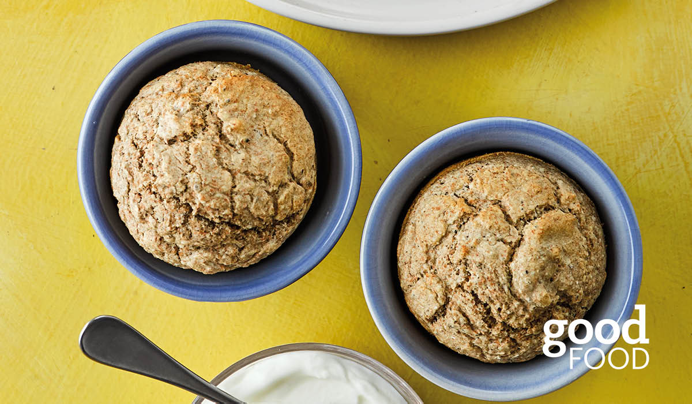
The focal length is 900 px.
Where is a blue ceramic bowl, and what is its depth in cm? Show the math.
Pixel: (290, 80)
Edges: (91, 103), (355, 203)
Size in the image = √((355 − 91)² + (203 − 103)²) = 282 px
Physical size ≈ 9.6 cm
Distance = focal length × physical size ÷ size in the image = 900 × 9.6 ÷ 282 = 30.6 cm
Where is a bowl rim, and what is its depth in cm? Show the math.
Pixel: (201, 32)
Edges: (81, 196), (353, 115)
Size in the image = √((353 − 81)² + (196 − 115)²) = 284 px
Physical size ≈ 9.6 cm
Distance = focal length × physical size ÷ size in the image = 900 × 9.6 ÷ 284 = 30.4 cm
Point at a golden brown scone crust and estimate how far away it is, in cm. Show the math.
Pixel: (212, 165)
Edges: (183, 268), (243, 66)
Size in the image = √((243 − 183)² + (268 − 66)²) = 211 px
Physical size ≈ 6.8 cm
Distance = focal length × physical size ÷ size in the image = 900 × 6.8 ÷ 211 = 29.0 cm
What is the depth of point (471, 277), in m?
0.287
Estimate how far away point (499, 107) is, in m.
0.339
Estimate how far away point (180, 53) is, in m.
0.312
